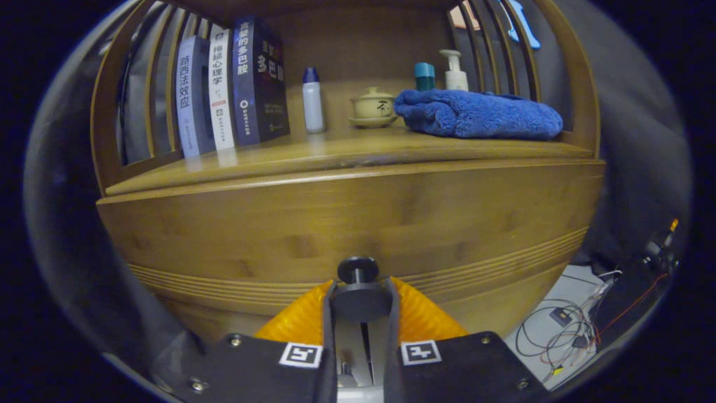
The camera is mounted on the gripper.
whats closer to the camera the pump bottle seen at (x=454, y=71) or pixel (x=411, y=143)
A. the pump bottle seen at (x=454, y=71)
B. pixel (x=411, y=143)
B
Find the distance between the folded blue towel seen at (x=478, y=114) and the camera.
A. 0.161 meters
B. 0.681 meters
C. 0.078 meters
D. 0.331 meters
A
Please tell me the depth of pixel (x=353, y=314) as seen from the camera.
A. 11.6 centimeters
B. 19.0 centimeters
A
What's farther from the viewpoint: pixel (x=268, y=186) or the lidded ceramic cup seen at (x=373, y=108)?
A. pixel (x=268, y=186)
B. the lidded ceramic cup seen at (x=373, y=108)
B
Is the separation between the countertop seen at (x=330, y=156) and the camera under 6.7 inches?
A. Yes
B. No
A
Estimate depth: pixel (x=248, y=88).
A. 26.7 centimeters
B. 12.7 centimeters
A
